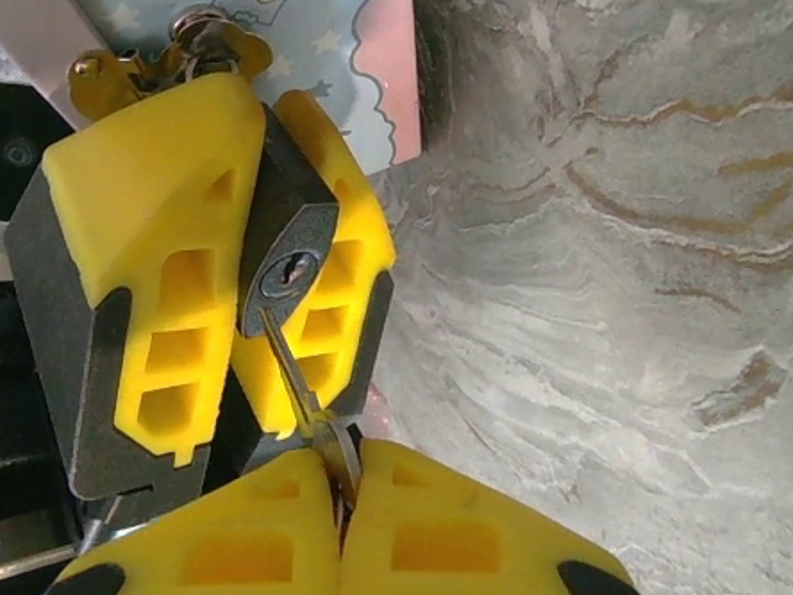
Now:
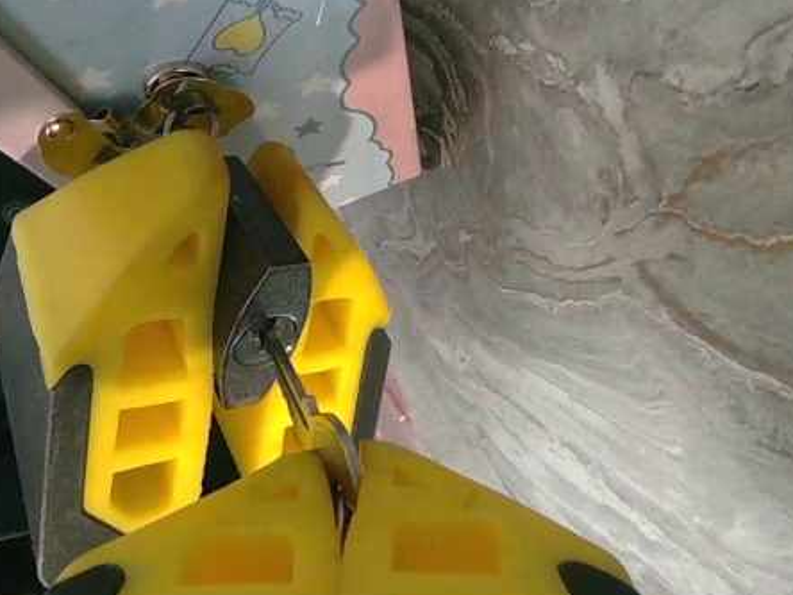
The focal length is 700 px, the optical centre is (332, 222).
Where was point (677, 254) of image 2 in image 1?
[593, 147]
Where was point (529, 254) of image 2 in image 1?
[485, 188]
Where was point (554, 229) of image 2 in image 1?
[504, 157]
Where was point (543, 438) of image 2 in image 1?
[501, 364]
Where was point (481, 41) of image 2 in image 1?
[443, 5]
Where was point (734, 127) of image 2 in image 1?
[624, 29]
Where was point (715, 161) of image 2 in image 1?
[613, 60]
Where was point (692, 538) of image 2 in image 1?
[616, 404]
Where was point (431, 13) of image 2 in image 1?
out of view
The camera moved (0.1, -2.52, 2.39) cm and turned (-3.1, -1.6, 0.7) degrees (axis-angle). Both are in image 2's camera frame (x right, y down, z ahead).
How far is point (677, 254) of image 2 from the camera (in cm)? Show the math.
Match in image 1: (593, 147)
Lens distortion: small
Corrected for the turn = (593, 147) rotated by (3.1, 1.6, -0.7) degrees = (616, 104)
Shift in y = 104 − 254 = -150 px
Pixels from centre = 104 − 222 = -118 px
Depth = (focal length × move down − pixels from centre × move ahead) ÷ shift = (700 × (-2.52) − (-118) × 2.39) ÷ (-150) = (-1764 − (-282.02)) ÷ (-150) = -1481.98 ÷ (-150) = 9.9 cm
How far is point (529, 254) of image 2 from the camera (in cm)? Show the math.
Match in image 1: (485, 188)
Lens distortion: small
Corrected for the turn = (485, 188) rotated by (3.1, 1.6, -0.7) degrees = (506, 148)
Shift in y = 148 − 254 = -106 px
Pixels from centre = 148 − 222 = -74 px
Depth = (focal length × move down − pixels from centre × move ahead) ÷ shift = (700 × (-2.52) − (-74) × 2.39) ÷ (-106) = (-1764 − (-176.86)) ÷ (-106) = -1587.14 ÷ (-106) = 15.0 cm
